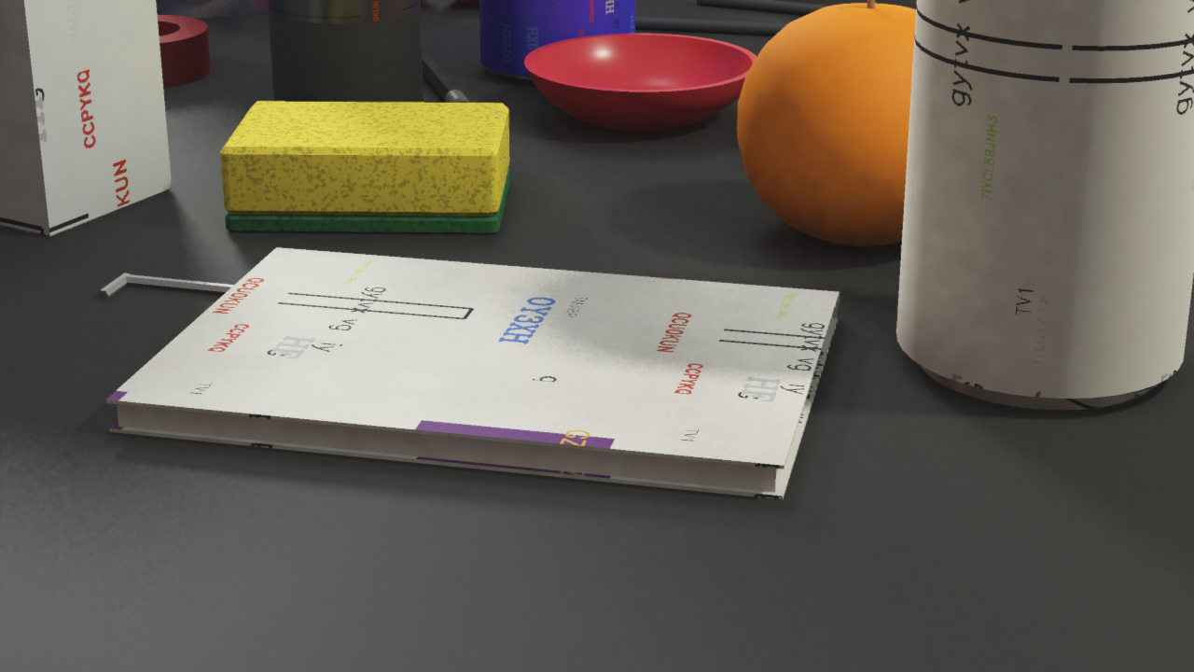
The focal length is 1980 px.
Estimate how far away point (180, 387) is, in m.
0.512
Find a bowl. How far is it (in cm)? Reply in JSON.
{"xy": [640, 71], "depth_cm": 80.8}
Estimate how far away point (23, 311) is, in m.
0.587
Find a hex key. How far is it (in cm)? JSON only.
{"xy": [162, 285], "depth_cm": 60.2}
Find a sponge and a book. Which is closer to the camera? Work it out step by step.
Sponge: pixel (367, 168), depth ≈ 64.2 cm
Book: pixel (497, 371), depth ≈ 52.2 cm
Comparison: 52.2 < 64.2
Closer: book
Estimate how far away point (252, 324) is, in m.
0.553
